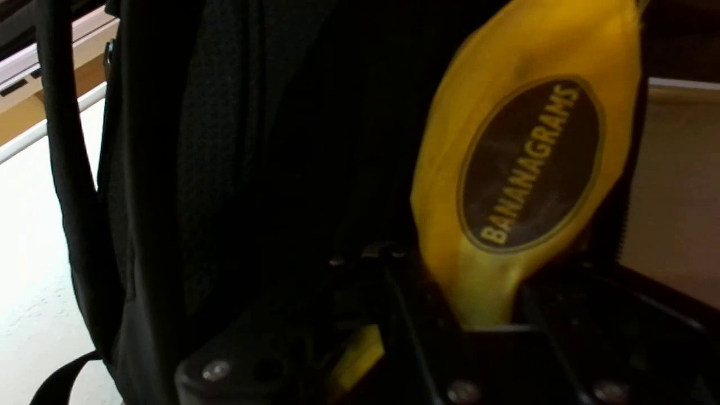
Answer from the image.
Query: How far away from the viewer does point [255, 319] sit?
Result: 9.6 cm
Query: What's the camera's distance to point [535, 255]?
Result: 10.7 cm
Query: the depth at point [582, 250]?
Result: 11.2 cm
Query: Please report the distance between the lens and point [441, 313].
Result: 9.2 cm
